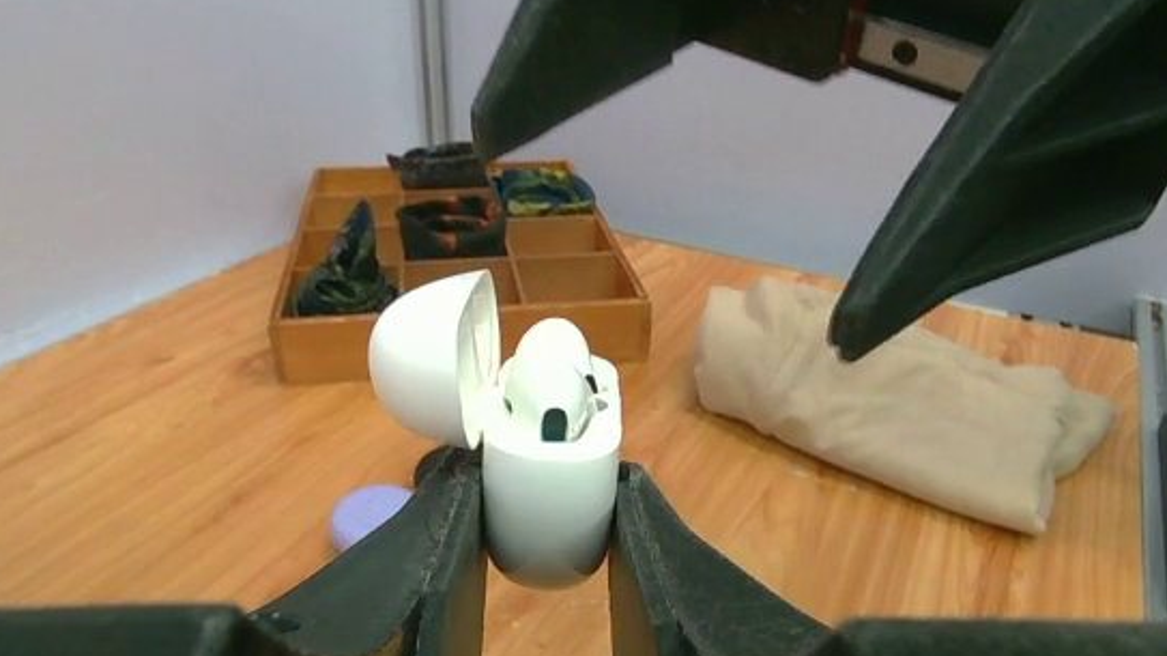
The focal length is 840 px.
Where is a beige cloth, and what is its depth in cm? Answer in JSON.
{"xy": [929, 418], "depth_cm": 49.6}
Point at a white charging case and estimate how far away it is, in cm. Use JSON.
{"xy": [437, 364], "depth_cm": 11.7}
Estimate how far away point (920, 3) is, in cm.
18.7
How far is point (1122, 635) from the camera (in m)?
0.034
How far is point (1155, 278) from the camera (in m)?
0.693
